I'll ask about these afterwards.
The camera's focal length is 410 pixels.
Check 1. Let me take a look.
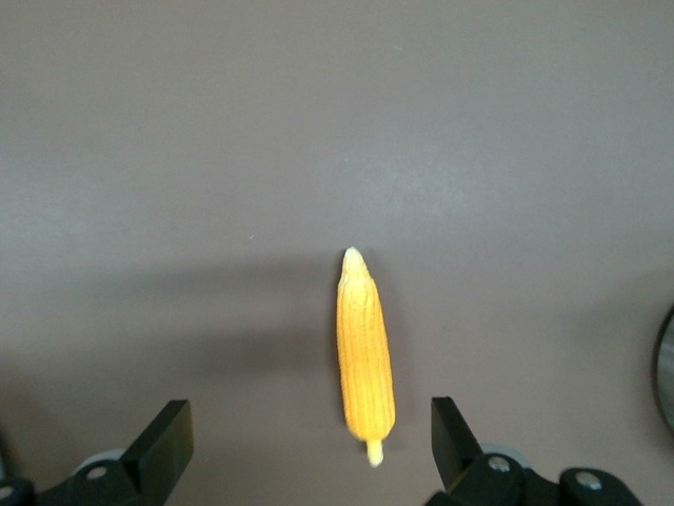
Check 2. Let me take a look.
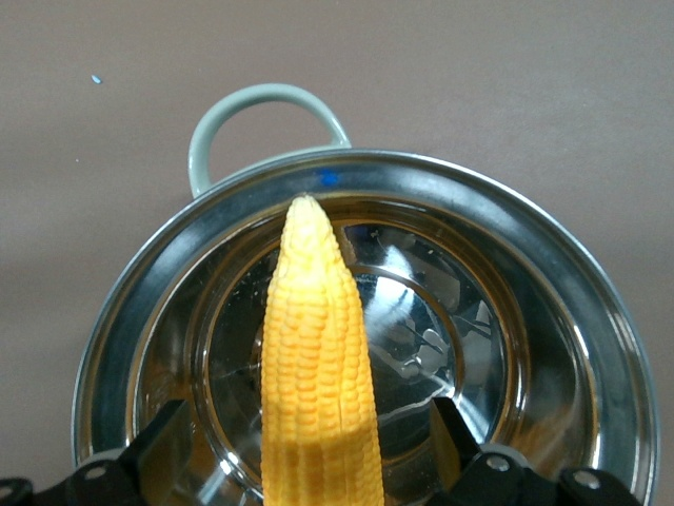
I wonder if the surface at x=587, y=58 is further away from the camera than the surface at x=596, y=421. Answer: yes
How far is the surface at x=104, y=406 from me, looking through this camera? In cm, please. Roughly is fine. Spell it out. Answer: sixteen centimetres
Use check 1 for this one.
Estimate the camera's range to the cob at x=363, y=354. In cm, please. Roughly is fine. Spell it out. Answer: thirty-seven centimetres
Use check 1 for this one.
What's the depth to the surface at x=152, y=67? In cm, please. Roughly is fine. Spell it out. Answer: thirty-nine centimetres
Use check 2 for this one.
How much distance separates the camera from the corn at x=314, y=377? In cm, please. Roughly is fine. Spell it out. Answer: fifteen centimetres
